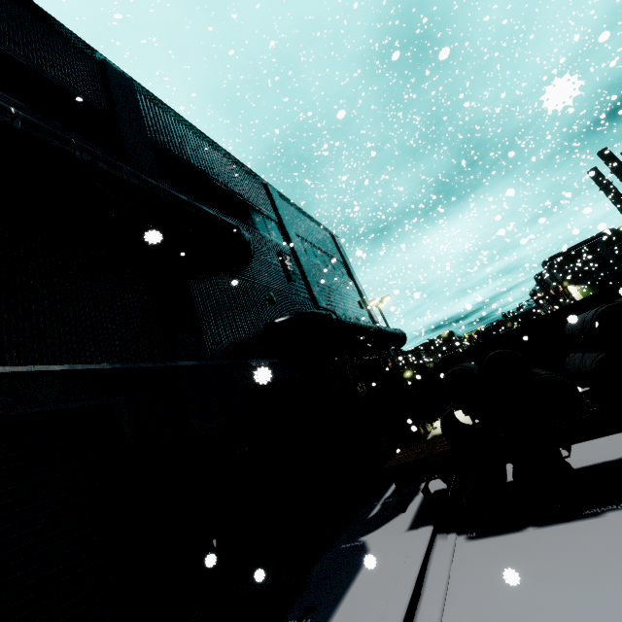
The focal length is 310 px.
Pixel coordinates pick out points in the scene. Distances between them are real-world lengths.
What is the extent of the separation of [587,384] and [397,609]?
548cm

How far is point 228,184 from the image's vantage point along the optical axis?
1291 centimetres

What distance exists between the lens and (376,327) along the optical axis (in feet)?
49.4

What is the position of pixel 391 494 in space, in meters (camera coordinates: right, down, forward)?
(2.62, 5.99, 10.16)

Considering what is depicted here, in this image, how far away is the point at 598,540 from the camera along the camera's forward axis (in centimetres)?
477

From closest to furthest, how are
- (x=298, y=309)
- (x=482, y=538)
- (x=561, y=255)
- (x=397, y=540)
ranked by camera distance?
1. (x=482, y=538)
2. (x=397, y=540)
3. (x=298, y=309)
4. (x=561, y=255)

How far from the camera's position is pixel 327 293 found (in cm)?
1631

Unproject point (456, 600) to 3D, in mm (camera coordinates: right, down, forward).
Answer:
(2217, 4412, 4746)

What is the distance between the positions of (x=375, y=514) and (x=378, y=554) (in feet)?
8.25

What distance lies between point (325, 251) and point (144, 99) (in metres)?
11.9

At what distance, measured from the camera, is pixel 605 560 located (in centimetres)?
434

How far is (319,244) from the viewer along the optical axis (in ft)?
64.2

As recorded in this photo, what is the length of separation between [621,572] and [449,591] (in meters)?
2.32

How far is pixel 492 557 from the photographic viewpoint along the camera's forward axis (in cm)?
540

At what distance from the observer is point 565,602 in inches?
156

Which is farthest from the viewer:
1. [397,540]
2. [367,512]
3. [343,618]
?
[367,512]

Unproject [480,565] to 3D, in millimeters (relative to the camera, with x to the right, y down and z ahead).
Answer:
(2901, 4348, 5320)

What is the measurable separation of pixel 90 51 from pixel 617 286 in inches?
698

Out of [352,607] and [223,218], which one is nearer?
[352,607]

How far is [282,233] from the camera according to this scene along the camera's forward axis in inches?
604

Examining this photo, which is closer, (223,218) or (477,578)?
(477,578)

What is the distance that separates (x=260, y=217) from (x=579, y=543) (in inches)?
551
